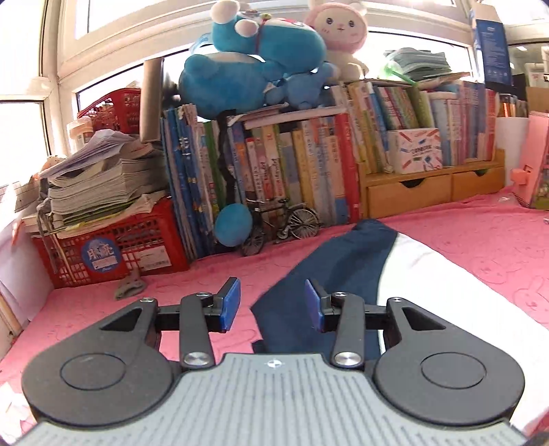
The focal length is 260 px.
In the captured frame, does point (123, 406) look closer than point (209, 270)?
Yes

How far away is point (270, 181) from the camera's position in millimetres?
501

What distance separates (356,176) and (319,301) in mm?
424

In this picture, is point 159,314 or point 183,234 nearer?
point 159,314

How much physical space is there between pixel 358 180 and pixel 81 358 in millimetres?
514

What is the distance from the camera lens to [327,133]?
48.5cm

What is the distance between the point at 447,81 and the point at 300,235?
54.6cm

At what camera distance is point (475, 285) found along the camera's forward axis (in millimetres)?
183

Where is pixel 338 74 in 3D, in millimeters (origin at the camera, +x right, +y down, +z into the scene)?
(147, -331, 494)

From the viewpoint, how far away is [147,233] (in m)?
0.437

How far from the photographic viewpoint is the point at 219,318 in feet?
0.321

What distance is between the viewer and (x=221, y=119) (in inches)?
17.04

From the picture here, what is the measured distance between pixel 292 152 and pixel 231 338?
1.197 ft

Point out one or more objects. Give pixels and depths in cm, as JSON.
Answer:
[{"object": "white box", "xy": [415, 151], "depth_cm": 48.0}, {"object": "blue plush toy", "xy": [254, 61], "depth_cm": 42.7}, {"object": "small model bicycle", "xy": [281, 223], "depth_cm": 50.2}, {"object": "pink bedspread", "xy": [446, 236], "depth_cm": 39.3}, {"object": "red crate", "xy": [113, 247], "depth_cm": 43.7}, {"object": "pink plush rabbit", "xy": [339, 31], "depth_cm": 45.8}]

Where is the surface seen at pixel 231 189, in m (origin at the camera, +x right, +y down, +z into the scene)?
(-0.076, -0.058, 0.452)

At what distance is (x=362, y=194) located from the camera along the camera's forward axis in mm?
498

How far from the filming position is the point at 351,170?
48.8 cm

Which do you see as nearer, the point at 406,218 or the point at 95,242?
the point at 95,242
